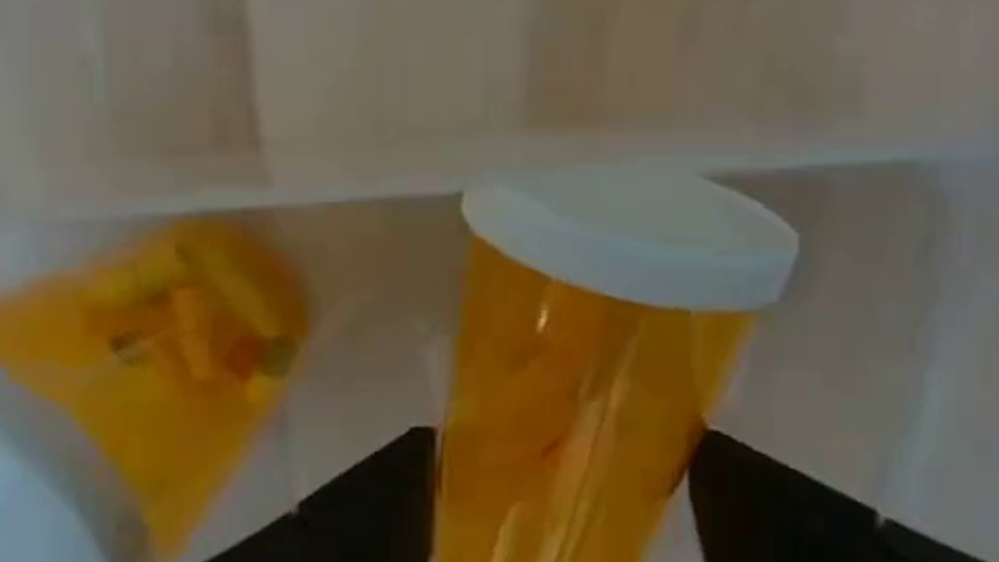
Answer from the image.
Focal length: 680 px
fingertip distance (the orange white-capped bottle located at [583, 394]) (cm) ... 2.5
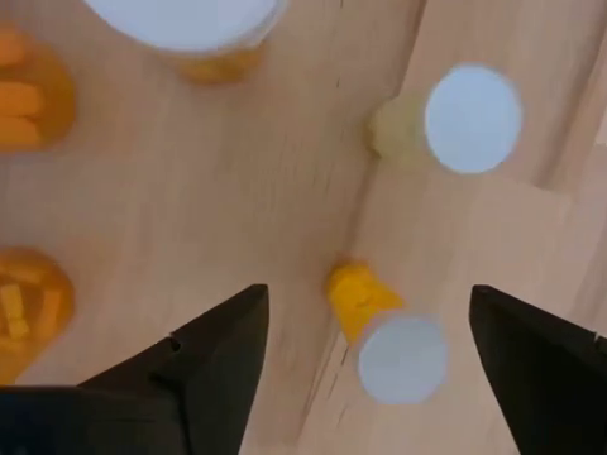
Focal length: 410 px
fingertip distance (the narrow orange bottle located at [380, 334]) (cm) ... 0.9
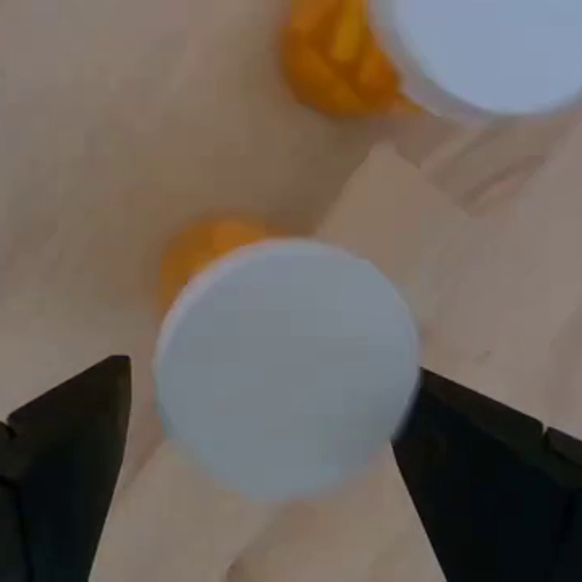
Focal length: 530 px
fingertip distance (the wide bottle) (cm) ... 3.1
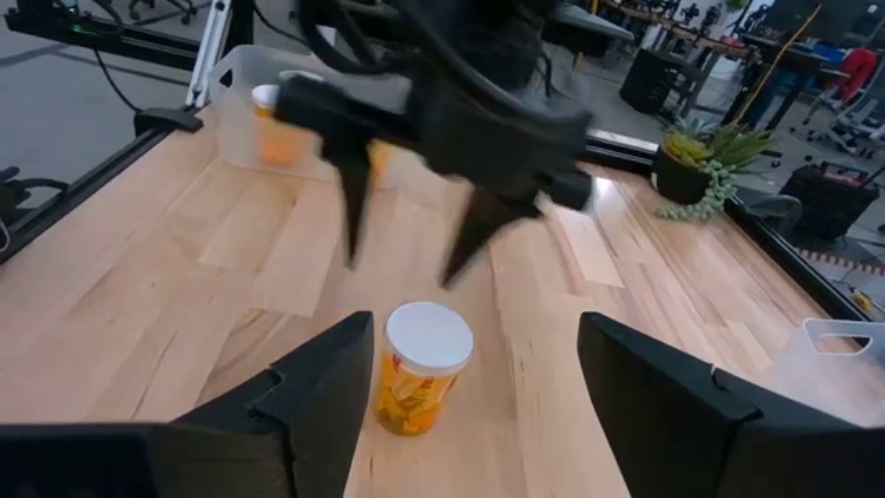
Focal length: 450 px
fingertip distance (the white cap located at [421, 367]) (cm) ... 11.4
